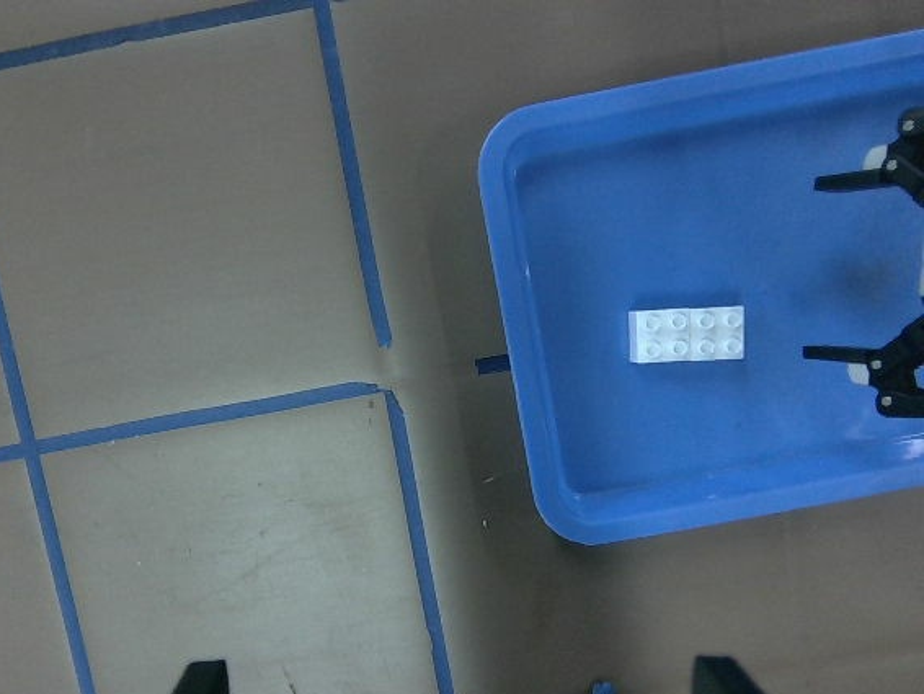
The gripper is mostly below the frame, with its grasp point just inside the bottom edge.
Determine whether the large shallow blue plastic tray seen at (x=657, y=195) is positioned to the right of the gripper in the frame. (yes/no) yes
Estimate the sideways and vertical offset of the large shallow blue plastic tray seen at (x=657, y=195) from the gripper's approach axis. right: 140 mm / up: 145 mm
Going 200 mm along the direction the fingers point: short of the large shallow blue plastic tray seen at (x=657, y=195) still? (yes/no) yes
